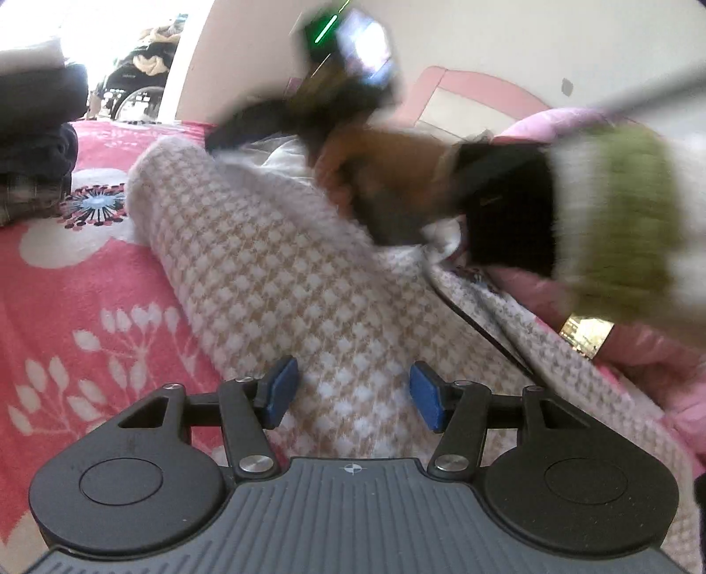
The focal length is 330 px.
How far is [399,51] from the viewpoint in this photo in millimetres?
1328

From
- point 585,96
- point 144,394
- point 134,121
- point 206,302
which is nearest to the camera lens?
point 144,394

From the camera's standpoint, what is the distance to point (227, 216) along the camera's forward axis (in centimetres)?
19.2

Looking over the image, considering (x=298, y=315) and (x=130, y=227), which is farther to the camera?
(x=130, y=227)

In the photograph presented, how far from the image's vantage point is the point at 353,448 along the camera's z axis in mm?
132

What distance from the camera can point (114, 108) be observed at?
4.356 ft

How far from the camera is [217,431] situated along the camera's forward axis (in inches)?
5.41

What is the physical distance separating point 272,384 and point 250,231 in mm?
112

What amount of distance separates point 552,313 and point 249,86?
1723 millimetres

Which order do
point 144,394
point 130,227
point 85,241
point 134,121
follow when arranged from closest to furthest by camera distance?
1. point 144,394
2. point 85,241
3. point 130,227
4. point 134,121

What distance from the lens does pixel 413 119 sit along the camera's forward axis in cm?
134.4

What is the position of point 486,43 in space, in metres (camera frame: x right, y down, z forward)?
(0.596, -1.118, 1.091)

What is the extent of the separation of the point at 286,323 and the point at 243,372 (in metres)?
0.033

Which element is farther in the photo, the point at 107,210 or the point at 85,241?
the point at 107,210

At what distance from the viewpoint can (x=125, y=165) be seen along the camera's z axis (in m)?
0.368

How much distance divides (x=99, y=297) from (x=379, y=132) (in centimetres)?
21.0

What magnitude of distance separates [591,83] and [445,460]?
5.133 feet

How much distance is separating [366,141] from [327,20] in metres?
0.080

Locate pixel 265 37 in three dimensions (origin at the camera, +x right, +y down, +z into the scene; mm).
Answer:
(-469, -1337, 1310)

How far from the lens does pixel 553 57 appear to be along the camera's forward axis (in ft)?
3.104

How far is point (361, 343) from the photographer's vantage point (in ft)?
0.539

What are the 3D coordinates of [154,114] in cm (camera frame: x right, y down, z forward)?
(-116.0, -102.2, 144.8)

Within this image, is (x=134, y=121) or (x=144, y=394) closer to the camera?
(x=144, y=394)
